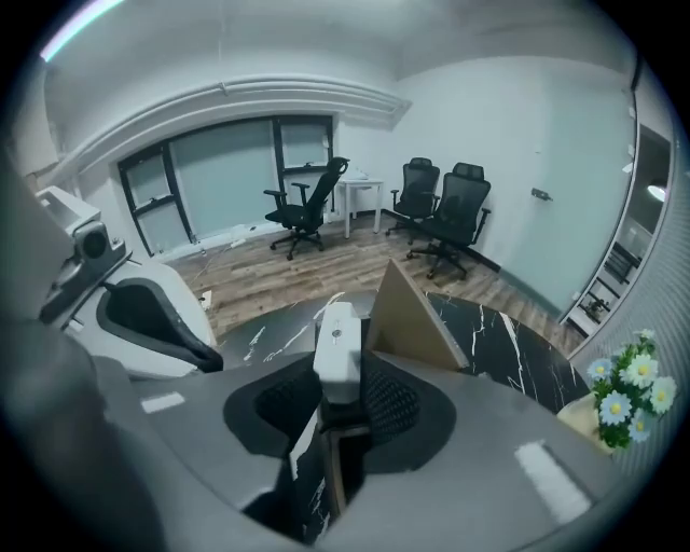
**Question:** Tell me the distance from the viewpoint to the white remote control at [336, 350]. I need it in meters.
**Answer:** It's 0.094 m away.

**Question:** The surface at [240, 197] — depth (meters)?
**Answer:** About 2.183 m from the camera.

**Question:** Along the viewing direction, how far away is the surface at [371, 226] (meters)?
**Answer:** It's about 2.625 m away.

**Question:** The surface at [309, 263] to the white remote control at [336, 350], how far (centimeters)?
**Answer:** My estimate is 171.5 cm.

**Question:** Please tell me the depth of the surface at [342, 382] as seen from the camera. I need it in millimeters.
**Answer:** Close to 83 mm.

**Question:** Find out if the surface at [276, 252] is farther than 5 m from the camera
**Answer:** no

